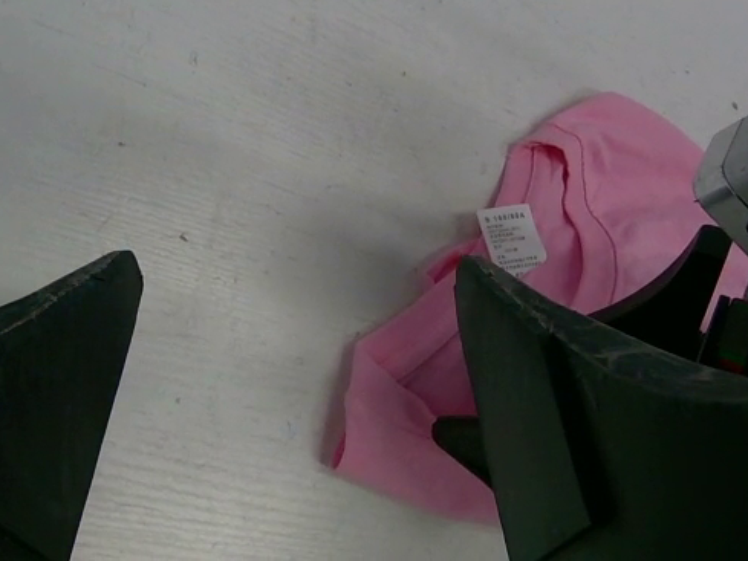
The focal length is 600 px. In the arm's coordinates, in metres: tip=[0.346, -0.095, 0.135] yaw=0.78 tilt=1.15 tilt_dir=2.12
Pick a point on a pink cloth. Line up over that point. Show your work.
Pink cloth: at (604, 175)
Going straight down, the gripper lands at: (177, 291)
Error right in the image ≈ 0.257 m
Error up in the image ≈ 0.076 m
Image right, in the arm's axes = (cos(yaw), sin(yaw)) = (cos(0.78), sin(0.78)) = (0.711, 0.703)
Image up, in the arm's axes = (-sin(yaw), cos(yaw)) = (-0.703, 0.711)
Move = error right × image right + error up × image up = 0.257 × (0.711, 0.703) + 0.076 × (-0.703, 0.711) = (0.129, 0.235) m
Goal = tip + move = (0.346, -0.095) + (0.129, 0.235) = (0.475, 0.140) m
Distance to move = √(0.129² + 0.235²) = 0.268 m
Lined up to begin with (within 0.02 m)? 0.268 ≥ 0.02, so no
